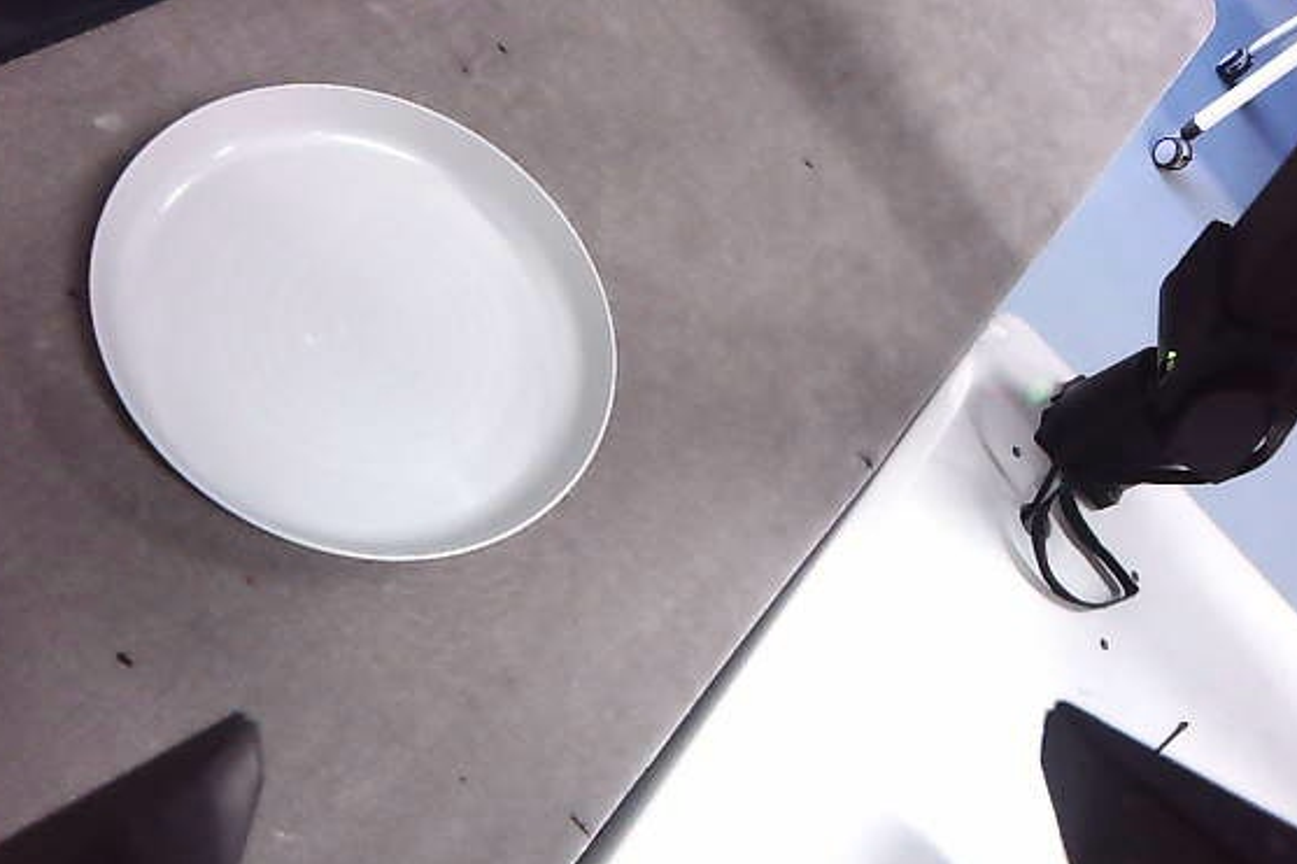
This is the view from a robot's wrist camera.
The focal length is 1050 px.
The depth at the plate located at column 350, row 313 is 15.5 inches.
For the plate located at column 350, row 313, the width is 7.4 inches.
